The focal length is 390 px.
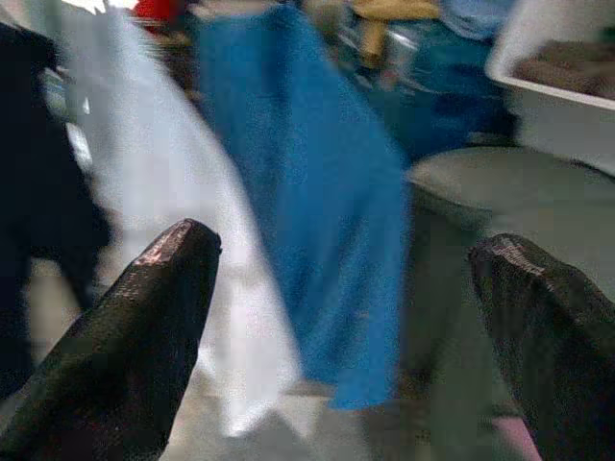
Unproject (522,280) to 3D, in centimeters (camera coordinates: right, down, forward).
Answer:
(4.3, 1.1, 7.7)

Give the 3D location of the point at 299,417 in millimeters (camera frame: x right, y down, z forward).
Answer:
(-19, 487, 994)

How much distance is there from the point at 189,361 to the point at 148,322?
2.6cm

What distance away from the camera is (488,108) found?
0.855 m

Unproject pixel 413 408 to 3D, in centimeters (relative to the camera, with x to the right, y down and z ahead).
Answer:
(28.4, 48.6, 103.7)

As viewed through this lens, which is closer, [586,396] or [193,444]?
[586,396]

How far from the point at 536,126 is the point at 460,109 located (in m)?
0.161

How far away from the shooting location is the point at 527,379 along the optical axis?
79mm

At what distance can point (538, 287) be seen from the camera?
0.241 feet

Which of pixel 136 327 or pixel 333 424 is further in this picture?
pixel 333 424

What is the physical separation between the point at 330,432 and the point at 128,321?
103.9 centimetres

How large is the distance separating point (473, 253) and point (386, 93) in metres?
0.861

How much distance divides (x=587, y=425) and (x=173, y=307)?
7.3cm

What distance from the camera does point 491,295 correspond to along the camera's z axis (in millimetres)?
89

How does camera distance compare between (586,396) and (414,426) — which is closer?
(586,396)

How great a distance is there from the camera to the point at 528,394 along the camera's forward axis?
7.8 centimetres

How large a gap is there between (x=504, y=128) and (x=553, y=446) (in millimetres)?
930

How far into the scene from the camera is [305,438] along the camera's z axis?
3.107 ft

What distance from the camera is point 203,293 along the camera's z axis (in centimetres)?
9.1

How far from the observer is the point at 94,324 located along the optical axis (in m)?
0.060

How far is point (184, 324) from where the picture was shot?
7.9 centimetres
